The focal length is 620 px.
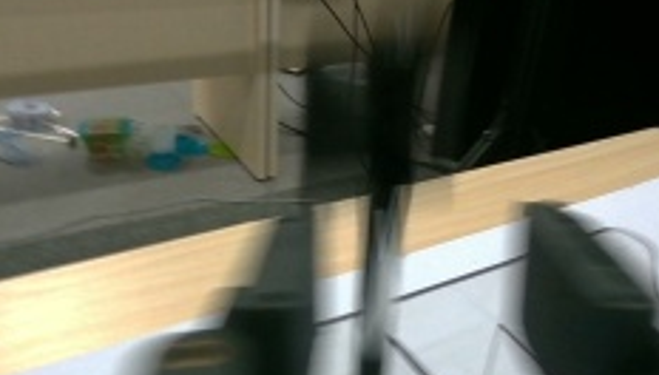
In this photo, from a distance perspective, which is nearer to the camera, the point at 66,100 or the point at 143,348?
the point at 143,348

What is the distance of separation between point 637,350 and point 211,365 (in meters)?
0.048

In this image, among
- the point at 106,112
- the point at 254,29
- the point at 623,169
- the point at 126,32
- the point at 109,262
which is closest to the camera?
the point at 109,262

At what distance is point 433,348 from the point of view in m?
0.156

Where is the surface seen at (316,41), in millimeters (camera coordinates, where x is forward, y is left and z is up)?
(1638, 30, 382)

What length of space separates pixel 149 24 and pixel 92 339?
48.99 inches

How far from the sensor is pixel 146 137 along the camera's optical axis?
75.63 inches

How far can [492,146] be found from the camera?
58.69 inches

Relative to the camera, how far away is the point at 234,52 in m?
1.563

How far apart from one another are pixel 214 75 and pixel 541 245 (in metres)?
1.543

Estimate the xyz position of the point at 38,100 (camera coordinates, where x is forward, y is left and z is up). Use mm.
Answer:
(2148, 973, 289)

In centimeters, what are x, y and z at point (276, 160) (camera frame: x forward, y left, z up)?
(190.3, 15.6, 8.1)

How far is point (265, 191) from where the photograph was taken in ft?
5.743

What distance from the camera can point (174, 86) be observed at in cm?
228.6

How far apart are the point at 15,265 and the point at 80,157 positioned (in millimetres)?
530

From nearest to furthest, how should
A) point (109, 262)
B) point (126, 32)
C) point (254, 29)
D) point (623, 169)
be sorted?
point (109, 262) → point (623, 169) → point (126, 32) → point (254, 29)

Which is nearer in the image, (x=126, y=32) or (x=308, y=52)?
(x=126, y=32)

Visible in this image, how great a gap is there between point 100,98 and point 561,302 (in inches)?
89.53

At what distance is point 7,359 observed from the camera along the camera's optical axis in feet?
0.922

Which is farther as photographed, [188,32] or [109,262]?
[188,32]

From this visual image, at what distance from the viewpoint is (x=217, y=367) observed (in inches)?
2.67

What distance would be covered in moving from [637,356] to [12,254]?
1.563 meters

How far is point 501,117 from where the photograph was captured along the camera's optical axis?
146.8 centimetres
